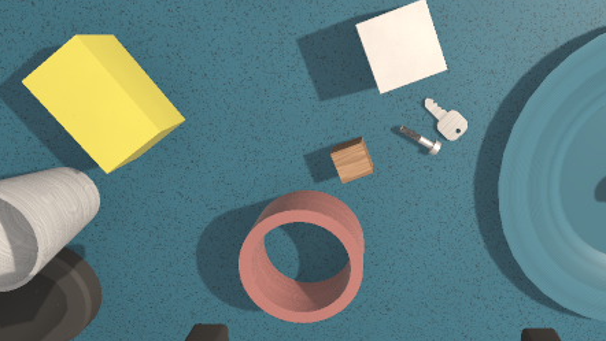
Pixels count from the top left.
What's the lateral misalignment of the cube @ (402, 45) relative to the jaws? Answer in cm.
Approximately 1.7 cm right.

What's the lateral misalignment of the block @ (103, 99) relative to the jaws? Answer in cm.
Approximately 18.7 cm left.

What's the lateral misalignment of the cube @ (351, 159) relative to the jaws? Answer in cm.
Approximately 1.9 cm left.

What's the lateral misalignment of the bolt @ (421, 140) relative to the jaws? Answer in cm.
Approximately 3.5 cm right.

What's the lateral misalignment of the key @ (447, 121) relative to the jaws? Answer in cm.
Approximately 5.6 cm right.

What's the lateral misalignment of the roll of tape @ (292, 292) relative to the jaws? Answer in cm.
Approximately 7.0 cm left.

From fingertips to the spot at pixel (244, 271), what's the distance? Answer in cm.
The fingertips are 25.3 cm from the spot at pixel (244, 271).

